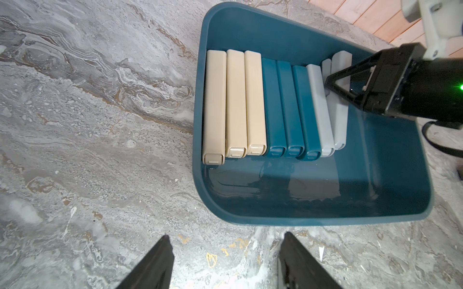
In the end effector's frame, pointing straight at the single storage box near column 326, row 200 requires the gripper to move down.
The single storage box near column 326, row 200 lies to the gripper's right.
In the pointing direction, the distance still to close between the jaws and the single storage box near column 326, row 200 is 0.131 meters.
